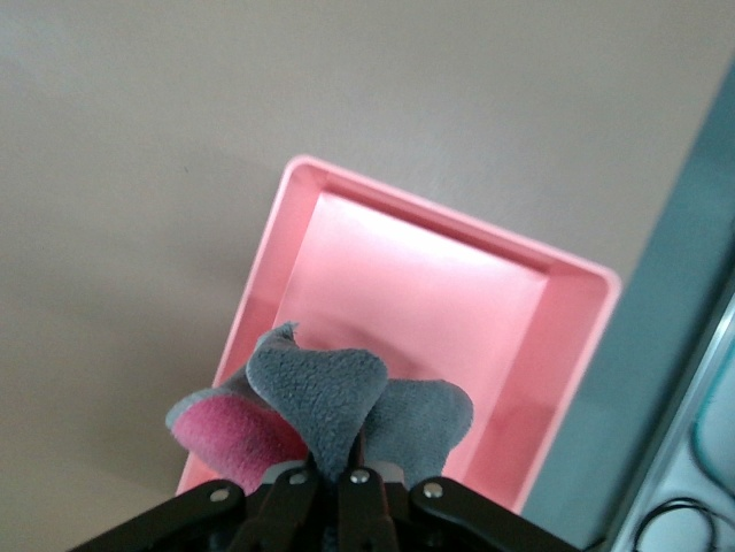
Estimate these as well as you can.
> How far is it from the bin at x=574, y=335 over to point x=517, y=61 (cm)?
23.8 cm
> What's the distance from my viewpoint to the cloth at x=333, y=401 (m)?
0.140 m
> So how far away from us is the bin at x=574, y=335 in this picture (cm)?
33.6 cm
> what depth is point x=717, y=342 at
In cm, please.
110.1 cm
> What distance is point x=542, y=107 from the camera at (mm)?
387 mm
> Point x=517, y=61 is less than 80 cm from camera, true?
yep
